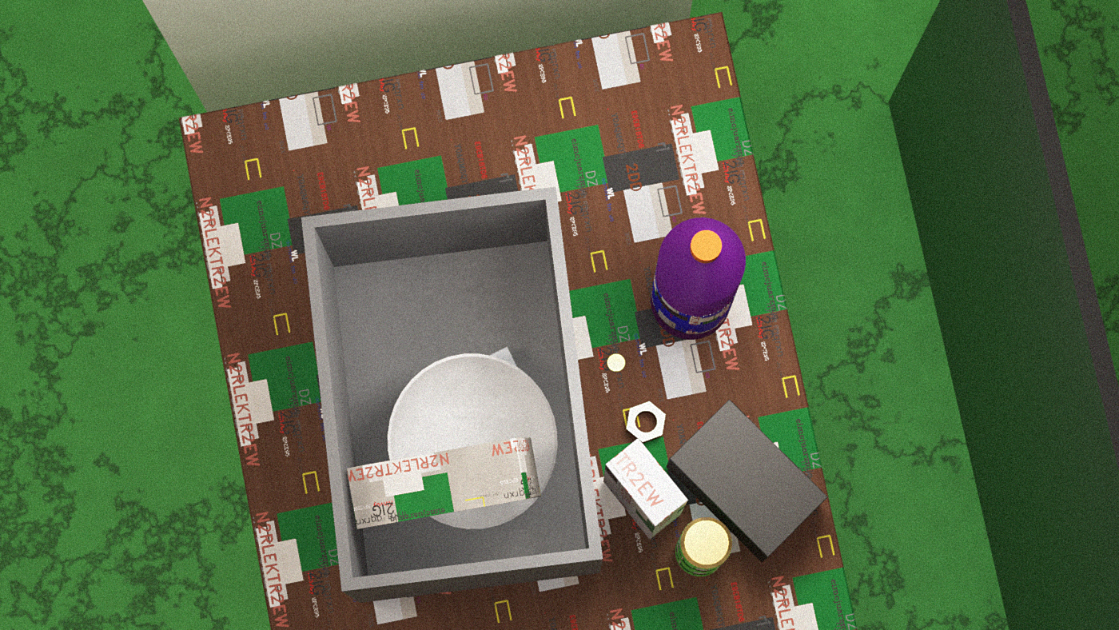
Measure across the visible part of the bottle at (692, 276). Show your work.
True size ≈ 8.4 cm
Endpoints: (656, 265), (736, 291)
Size in the image = √((736 - 656)² + (291 - 265)²) = 84 px
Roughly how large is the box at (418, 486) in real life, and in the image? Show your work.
True size ≈ 18.8 cm
Endpoints: (352, 498), (534, 466)
Size in the image = √((534 - 352)² + (498 - 466)²) = 185 px
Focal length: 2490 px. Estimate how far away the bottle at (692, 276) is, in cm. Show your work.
Depth = focal length · true size / size in the image = 2490 · 8.4 / 84 = 249.0 cm
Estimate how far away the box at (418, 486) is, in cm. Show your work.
Depth = focal length · true size / size in the image = 2490 · 18.8 / 185 = 253.0 cm
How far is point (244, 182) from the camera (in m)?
2.759
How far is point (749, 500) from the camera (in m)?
2.615
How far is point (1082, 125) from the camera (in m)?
3.443
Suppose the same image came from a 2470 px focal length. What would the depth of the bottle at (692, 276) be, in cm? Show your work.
Depth = focal length · true size / size in the image = 2470 · 8.4 / 84 = 247.0 cm
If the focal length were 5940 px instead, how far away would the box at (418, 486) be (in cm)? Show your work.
Depth = focal length · true size / size in the image = 5940 · 18.8 / 185 = 603.6 cm
